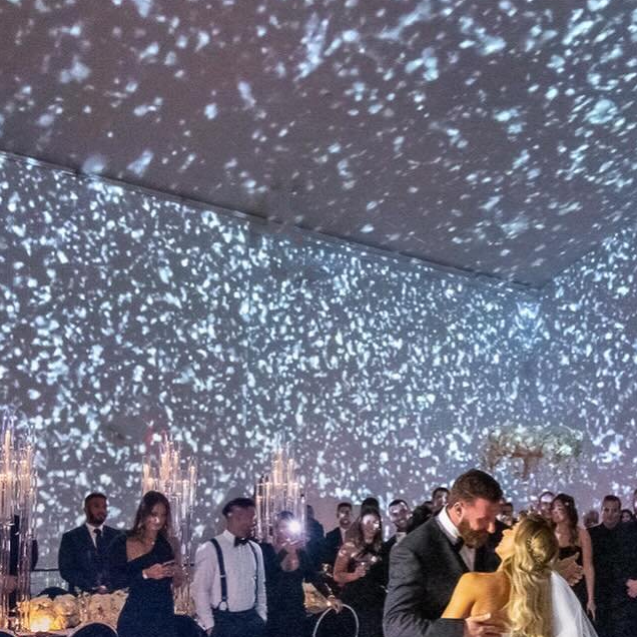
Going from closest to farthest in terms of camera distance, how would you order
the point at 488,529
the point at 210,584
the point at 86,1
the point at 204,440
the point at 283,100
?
the point at 488,529 < the point at 210,584 < the point at 86,1 < the point at 283,100 < the point at 204,440

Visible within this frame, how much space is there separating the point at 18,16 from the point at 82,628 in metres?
3.63

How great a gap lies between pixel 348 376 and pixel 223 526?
6.24 feet

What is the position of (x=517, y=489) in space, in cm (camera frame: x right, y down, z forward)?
(213, 183, 1007)

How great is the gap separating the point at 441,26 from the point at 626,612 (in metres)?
4.03

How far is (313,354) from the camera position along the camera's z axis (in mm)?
9447

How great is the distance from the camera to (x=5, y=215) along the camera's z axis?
27.2 ft

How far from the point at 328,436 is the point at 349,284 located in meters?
1.54

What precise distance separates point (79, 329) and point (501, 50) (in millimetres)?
4102

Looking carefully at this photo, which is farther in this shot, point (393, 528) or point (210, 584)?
point (393, 528)

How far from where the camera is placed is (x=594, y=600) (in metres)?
6.28

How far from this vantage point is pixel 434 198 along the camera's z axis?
8856mm

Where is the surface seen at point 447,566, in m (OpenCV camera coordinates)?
(0.40, 0.78, 2.93)

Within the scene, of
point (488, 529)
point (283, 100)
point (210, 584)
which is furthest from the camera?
point (283, 100)

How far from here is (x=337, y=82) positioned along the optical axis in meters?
7.00

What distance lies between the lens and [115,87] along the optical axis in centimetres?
718

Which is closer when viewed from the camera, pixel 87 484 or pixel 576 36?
pixel 576 36

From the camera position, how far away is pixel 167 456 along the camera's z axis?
28.0 feet

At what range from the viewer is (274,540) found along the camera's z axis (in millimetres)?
7898

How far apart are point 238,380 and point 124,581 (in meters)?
3.65

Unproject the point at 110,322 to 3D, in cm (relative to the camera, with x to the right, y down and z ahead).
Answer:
(-171, 7, 856)

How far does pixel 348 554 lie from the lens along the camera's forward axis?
21.0ft

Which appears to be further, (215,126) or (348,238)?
(348,238)
